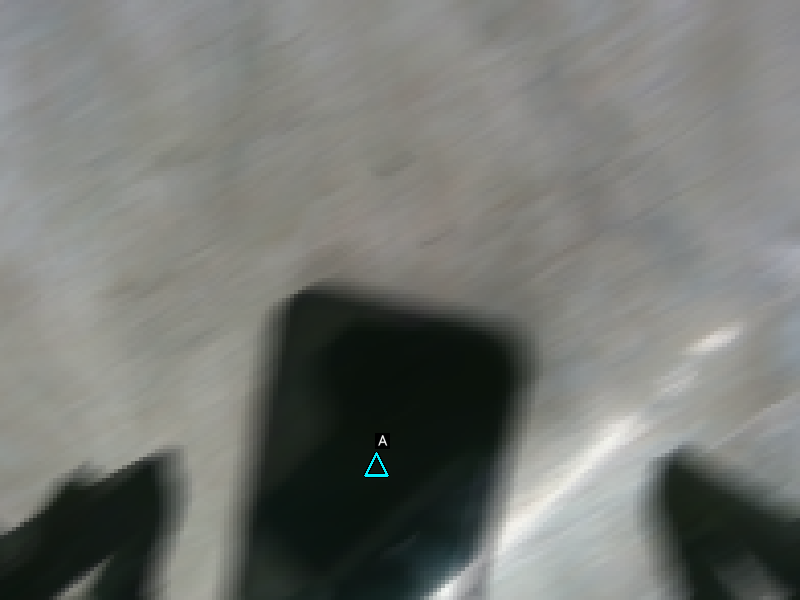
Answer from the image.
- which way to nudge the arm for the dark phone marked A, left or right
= left
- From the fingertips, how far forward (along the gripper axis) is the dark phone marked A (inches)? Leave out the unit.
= 1.7
